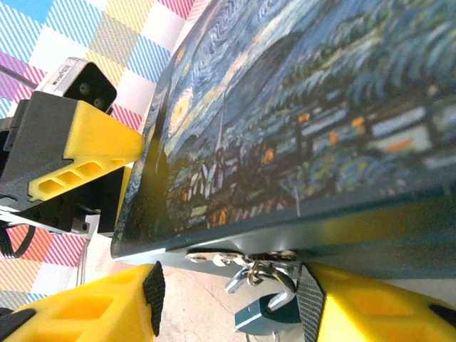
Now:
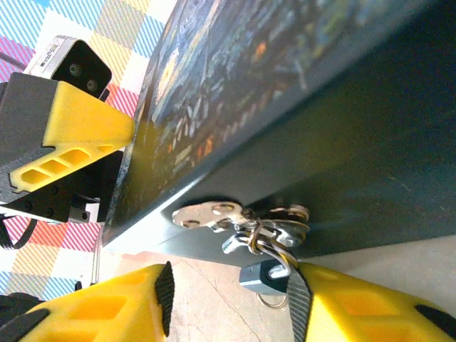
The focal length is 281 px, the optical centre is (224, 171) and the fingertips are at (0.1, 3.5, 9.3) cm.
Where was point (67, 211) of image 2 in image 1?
[70, 221]
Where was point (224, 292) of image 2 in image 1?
[221, 297]
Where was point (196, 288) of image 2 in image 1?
[192, 295]
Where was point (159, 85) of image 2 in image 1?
[171, 117]
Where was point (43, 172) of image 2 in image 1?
[58, 182]
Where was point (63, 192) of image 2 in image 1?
[67, 203]
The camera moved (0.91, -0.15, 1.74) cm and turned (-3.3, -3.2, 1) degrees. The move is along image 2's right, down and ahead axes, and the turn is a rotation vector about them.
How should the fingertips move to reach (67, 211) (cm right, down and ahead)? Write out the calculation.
In image 1: (70, 221)
Lens distortion: small
Corrected for the turn = (70, 221) rotated by (3.3, 3.2, -1) degrees = (92, 206)
Parallax in x = 92 − 67 = 25 px
Pixels from centre = 92 − 224 = -132 px
Depth = (focal length × move right − pixels from centre × move ahead) / parallax = (281 × 0.91 − (-132) × 1.74) / 25 = (255.71 − (-229.68)) / 25 = 485.39 / 25 = 19.4 cm
Right of the camera ≈ -11.0 cm
Down from the camera ≈ 2.7 cm
Offset = (right, down, depth) − fingertips = (-11.0, 2.7, 19.4) − (0.1, 3.5, 9.3) = (-11.1, -0.8, 10.1) cm
Between the fingers? no
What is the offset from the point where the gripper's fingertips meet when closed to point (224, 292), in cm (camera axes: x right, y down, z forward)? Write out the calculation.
In image 1: (221, 297)
Lens distortion: small
Corrected for the turn = (221, 297) rotated by (3.3, 3.2, -1) degrees = (239, 278)
Parallax in x = 239 − 224 = 15 px
Pixels from centre = 239 − 224 = 15 px
Depth = (focal length × move right − pixels from centre × move ahead) / parallax = (281 × 0.91 − 15 × 1.74) / 15 = (255.71 − 26.1) / 15 = 229.61 / 15 = 15.3 cm
Right of the camera = (x − centre x) × depth / focal length = (224 − 224) × 15.3 / 281 = 0.0 cm
Down from the camera = (y − centre y) × depth / focal length = (292 − 171) × 15.3 / 281 = 6.6 cm
Offset = (right, down, depth) − fingertips = (0.0, 6.6, 15.3) − (0.1, 3.5, 9.3) = (-0.1, 3.1, 6.0) cm
Between the fingers? no
